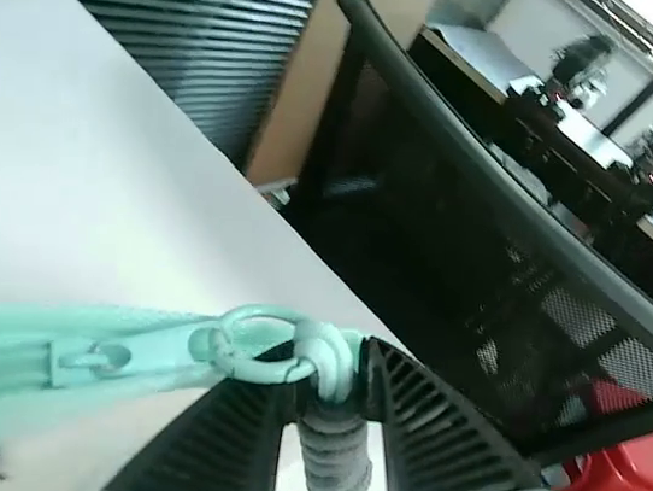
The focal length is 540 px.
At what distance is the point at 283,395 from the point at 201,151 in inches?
17.60

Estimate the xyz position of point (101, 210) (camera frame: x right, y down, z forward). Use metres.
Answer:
(-0.168, -0.026, 0.421)

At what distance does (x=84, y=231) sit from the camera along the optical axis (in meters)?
0.40

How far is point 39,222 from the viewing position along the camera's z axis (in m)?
0.39

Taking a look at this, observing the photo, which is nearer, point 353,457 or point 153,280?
point 353,457

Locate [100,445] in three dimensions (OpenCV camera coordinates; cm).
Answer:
(-12.4, 11.0, 30.6)

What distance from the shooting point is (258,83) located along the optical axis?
1.21 metres

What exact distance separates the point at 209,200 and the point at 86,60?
0.19 meters

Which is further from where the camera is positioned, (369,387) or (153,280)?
(153,280)

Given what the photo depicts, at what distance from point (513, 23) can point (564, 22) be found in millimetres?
167

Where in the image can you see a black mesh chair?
[493, 287]

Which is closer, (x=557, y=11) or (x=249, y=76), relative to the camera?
(x=249, y=76)

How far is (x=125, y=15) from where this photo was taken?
90.0 cm

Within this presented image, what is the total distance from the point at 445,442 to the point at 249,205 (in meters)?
0.43

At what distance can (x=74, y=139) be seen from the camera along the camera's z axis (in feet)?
1.50

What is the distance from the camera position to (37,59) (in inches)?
19.92

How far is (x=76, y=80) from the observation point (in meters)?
0.51

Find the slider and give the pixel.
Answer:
(89, 358)

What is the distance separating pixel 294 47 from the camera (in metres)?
1.19
